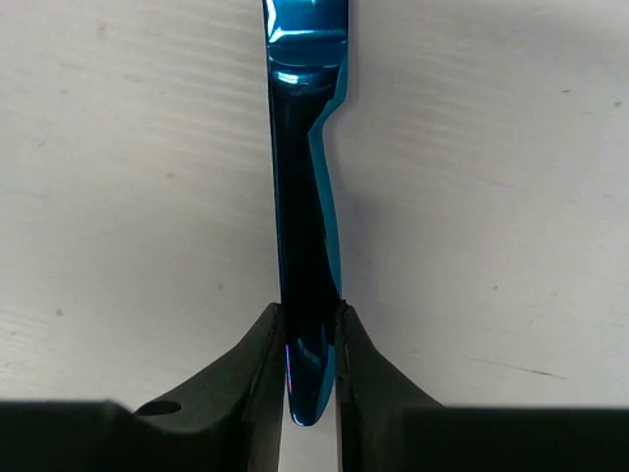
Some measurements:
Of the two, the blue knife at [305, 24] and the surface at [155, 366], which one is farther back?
The surface at [155, 366].
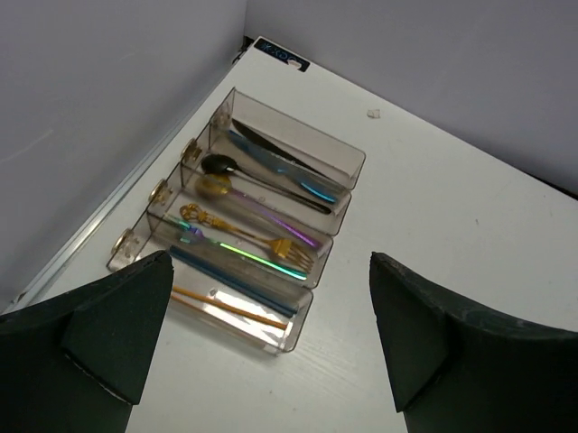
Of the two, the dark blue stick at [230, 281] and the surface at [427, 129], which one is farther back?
The surface at [427, 129].
